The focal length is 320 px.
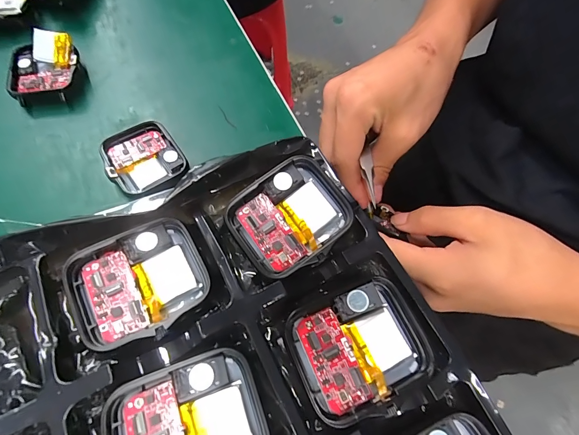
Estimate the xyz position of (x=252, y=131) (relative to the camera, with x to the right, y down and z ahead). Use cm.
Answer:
(-2.3, -5.4, 19.9)

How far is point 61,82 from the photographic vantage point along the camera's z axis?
0.19 meters

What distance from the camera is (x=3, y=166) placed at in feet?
0.58

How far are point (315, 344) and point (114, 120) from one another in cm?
17.8

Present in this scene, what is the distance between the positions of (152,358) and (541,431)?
999 mm

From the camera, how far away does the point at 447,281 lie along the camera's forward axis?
19.8cm

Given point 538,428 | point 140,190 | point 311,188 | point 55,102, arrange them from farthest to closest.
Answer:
point 538,428
point 55,102
point 140,190
point 311,188

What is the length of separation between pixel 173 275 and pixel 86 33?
21.3 cm

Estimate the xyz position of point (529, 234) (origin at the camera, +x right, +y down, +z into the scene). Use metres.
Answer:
(0.155, 0.011, 0.205)

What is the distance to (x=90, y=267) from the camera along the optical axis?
0.11 meters

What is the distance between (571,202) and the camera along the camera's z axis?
0.27m

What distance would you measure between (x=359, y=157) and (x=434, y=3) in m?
0.16

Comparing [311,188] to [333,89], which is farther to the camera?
[333,89]

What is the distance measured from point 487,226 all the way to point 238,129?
0.17 metres

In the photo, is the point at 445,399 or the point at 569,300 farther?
the point at 569,300

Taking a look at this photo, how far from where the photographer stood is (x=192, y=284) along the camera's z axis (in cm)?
11.3

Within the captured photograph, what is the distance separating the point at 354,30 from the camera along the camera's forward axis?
53.22 inches

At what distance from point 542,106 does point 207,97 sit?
0.27 m

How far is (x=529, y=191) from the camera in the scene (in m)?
0.28

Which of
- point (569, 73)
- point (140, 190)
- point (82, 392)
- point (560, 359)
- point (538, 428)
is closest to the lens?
point (82, 392)

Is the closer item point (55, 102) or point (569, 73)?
point (55, 102)

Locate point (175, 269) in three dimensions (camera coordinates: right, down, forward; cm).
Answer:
(-4.1, 1.9, 11.5)

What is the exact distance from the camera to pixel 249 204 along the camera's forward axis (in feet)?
0.41
